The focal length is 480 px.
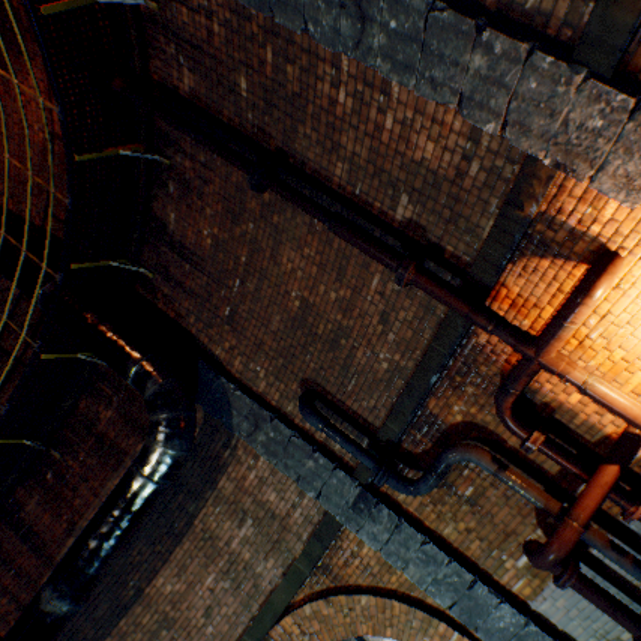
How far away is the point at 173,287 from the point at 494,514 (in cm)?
571

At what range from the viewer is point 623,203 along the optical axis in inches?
129

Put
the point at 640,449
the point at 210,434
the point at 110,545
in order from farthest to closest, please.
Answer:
the point at 210,434
the point at 110,545
the point at 640,449

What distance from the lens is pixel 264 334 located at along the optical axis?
7.04 metres

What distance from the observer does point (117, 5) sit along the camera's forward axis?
602cm

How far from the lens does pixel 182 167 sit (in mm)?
6846

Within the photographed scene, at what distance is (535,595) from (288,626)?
11.7 ft

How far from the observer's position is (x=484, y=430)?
554cm

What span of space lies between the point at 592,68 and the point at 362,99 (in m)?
2.08

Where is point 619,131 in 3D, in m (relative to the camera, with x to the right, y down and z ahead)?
(1.93, -1.21, 3.01)

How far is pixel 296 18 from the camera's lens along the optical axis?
4.22 metres

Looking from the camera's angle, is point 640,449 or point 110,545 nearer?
point 640,449

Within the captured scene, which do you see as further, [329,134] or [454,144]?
[329,134]

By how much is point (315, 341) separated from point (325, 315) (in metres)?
0.43

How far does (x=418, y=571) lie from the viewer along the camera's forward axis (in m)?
6.21

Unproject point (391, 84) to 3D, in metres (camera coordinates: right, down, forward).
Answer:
(0.63, -2.02, 4.22)

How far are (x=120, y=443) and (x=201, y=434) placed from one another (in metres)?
1.60

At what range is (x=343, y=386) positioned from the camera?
654cm

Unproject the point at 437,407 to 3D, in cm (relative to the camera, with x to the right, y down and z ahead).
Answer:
(147, 109, 580)

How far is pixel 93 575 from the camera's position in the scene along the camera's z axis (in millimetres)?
6450

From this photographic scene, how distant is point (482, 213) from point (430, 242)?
2.26 ft

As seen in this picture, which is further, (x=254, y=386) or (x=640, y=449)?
(x=254, y=386)

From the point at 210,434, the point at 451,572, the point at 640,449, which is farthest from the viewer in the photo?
the point at 210,434
